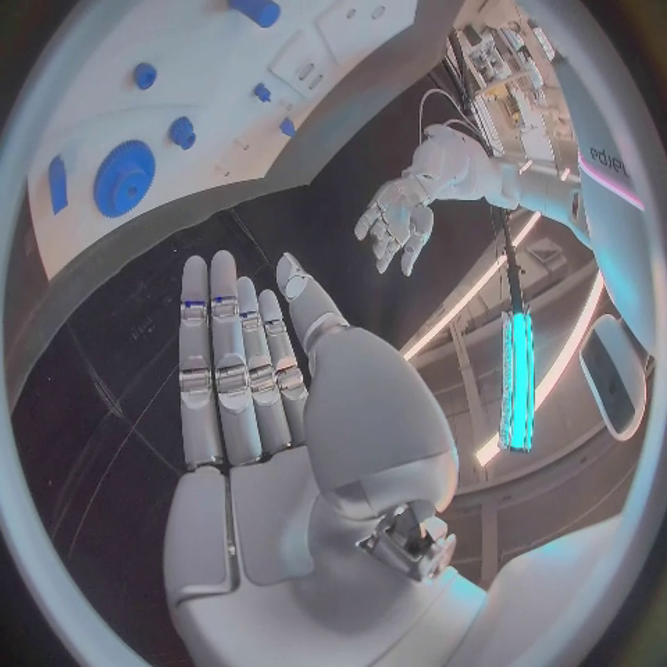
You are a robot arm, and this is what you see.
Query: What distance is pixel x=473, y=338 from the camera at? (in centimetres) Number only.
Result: 227.1
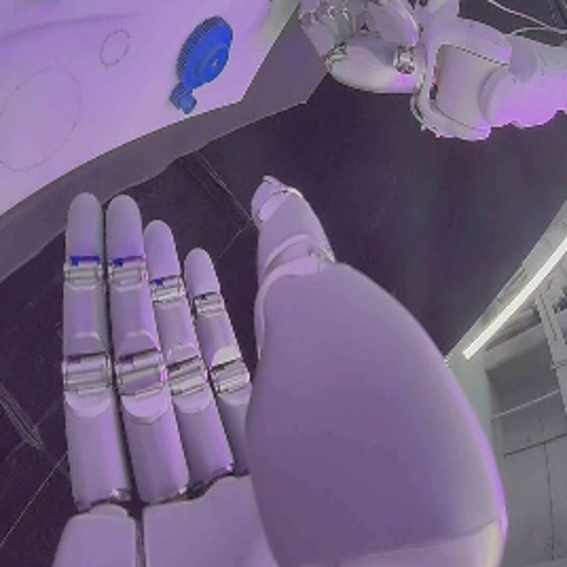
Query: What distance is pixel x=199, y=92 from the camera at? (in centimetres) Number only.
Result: 29.6
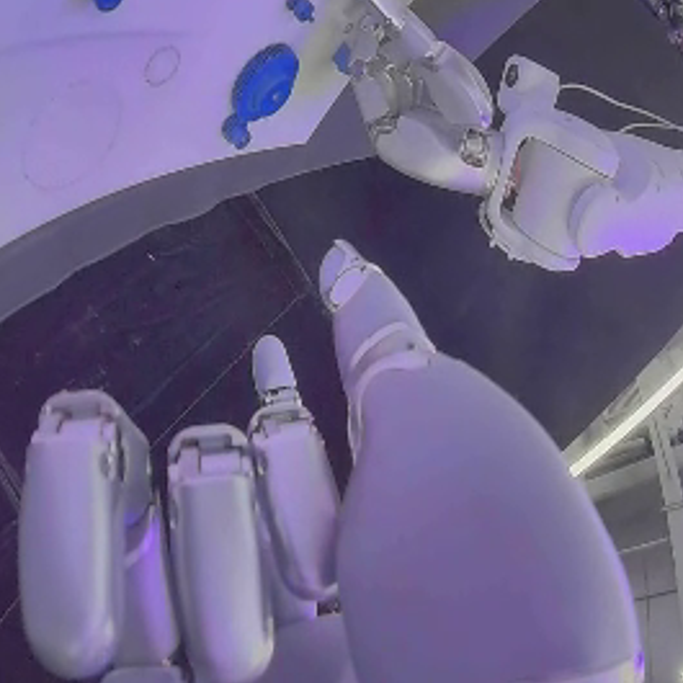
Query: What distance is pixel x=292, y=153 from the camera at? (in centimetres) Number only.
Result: 44.5
